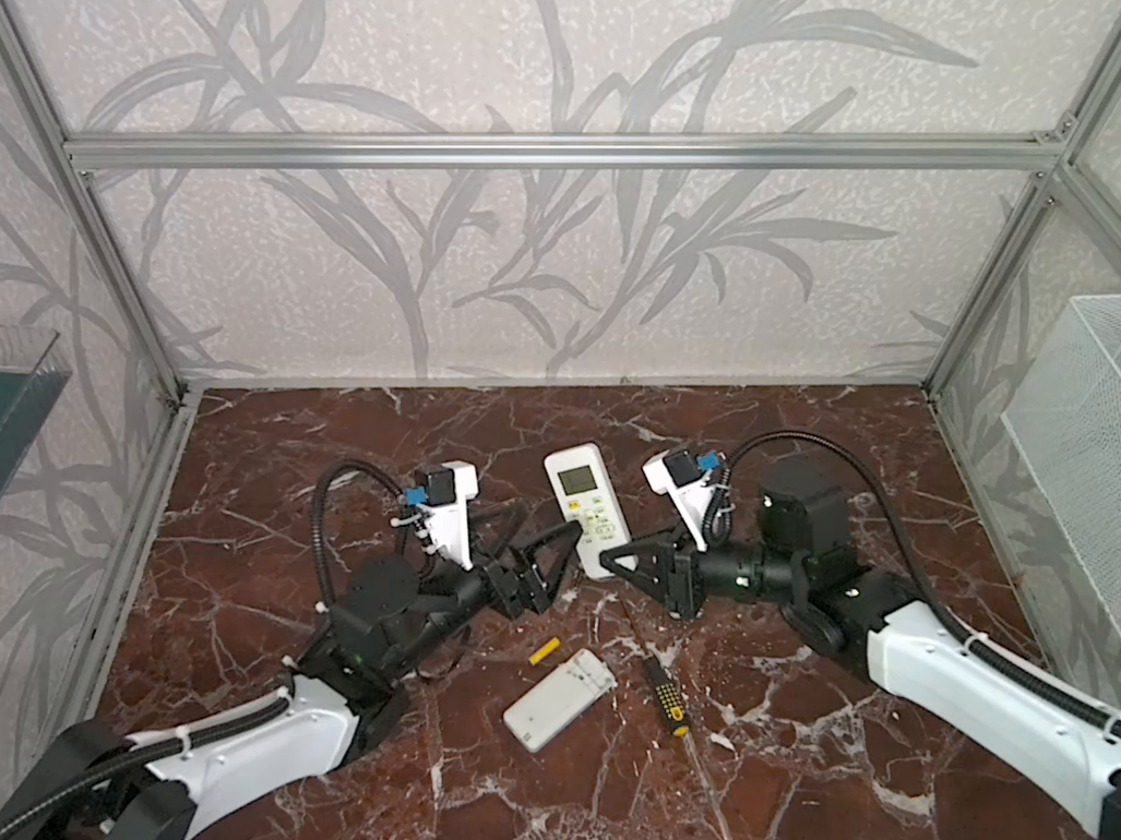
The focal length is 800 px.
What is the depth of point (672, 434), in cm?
118.7
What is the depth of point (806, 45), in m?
0.904
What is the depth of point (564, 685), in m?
0.925
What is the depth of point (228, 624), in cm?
99.3
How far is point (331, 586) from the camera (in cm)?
61.8
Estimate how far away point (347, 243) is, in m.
1.096
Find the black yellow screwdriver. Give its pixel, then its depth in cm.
(674, 705), 89.6 cm
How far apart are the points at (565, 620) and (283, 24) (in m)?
0.756
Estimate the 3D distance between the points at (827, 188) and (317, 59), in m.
0.655
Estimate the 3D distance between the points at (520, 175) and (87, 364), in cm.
62.4
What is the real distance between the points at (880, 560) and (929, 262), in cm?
43.2
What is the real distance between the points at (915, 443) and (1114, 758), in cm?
79.7
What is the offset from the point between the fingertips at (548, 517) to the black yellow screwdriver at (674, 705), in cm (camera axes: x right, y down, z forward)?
14.4, 21.9, 12.0
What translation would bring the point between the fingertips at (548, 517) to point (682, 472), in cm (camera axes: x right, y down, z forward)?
11.7, -4.5, -6.1
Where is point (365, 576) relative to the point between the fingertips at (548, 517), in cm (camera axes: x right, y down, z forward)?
-15.0, 3.5, -14.2
